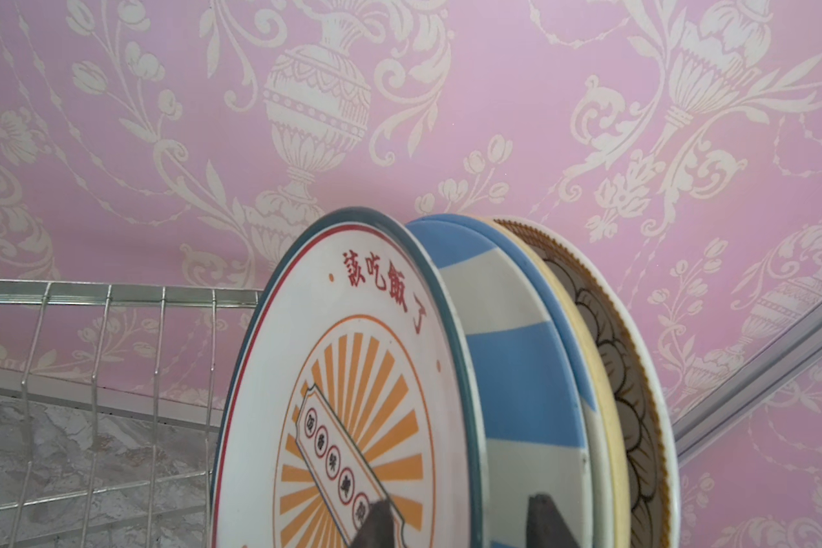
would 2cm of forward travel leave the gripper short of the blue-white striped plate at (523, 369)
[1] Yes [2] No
1
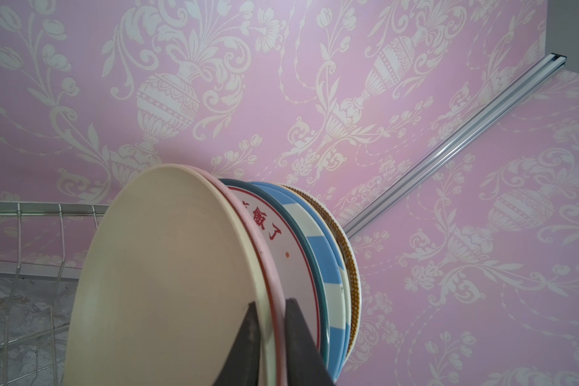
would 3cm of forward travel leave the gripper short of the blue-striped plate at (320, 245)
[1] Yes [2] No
1
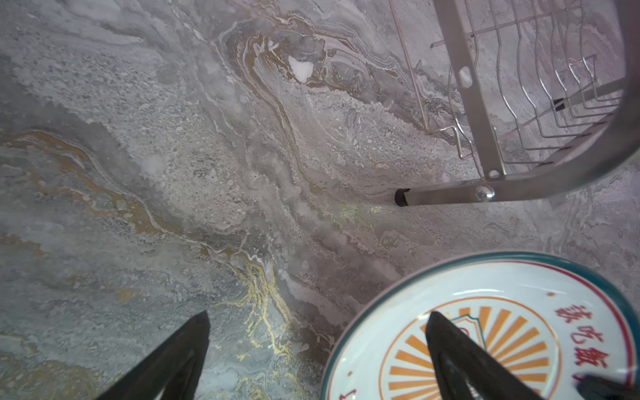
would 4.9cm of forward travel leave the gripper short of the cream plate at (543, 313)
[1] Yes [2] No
2
